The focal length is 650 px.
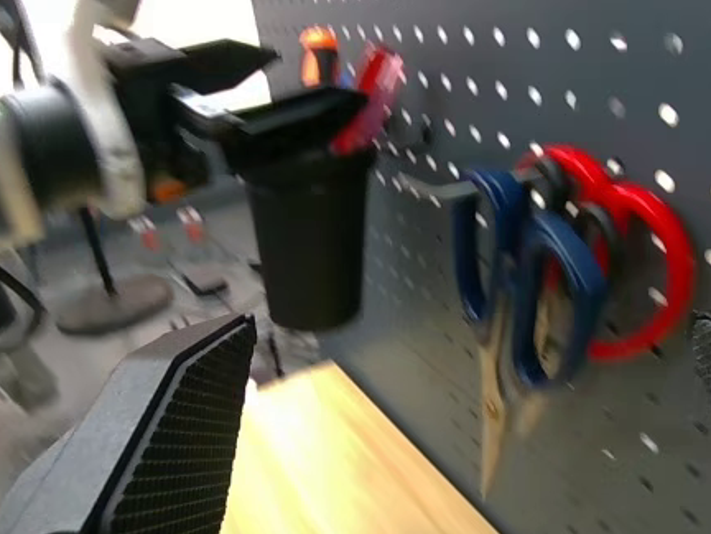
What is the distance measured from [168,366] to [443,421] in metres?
0.404

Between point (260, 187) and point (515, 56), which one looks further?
point (260, 187)

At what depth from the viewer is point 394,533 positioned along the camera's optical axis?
1.444ft

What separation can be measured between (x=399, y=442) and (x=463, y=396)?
0.391 feet

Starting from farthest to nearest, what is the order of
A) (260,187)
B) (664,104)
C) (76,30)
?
(260,187)
(76,30)
(664,104)

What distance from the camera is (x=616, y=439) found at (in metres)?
0.274

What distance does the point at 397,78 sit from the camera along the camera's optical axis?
33.9 centimetres

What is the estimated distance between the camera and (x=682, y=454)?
0.239 metres

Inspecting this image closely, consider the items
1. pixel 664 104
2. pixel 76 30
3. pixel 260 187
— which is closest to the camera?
pixel 664 104

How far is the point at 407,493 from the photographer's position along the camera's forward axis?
47.1cm

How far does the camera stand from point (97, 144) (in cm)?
27.3

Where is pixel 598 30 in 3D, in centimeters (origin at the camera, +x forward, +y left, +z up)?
(21.6, -8.4, 8.1)

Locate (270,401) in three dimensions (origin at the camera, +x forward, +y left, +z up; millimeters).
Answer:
(606, 77, -125)

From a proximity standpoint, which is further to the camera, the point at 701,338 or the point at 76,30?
the point at 76,30

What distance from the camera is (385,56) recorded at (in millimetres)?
326

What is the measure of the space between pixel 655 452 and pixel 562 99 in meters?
0.147

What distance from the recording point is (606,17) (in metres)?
0.211

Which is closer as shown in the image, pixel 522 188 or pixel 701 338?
pixel 701 338

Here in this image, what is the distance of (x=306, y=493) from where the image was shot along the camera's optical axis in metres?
0.492

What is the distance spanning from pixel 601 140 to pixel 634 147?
0.014m

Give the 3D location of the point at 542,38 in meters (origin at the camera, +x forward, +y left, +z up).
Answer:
(0.242, -0.072, 0.087)

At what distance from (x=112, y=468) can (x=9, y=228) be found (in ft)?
0.761

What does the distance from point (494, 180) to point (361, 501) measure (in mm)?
316
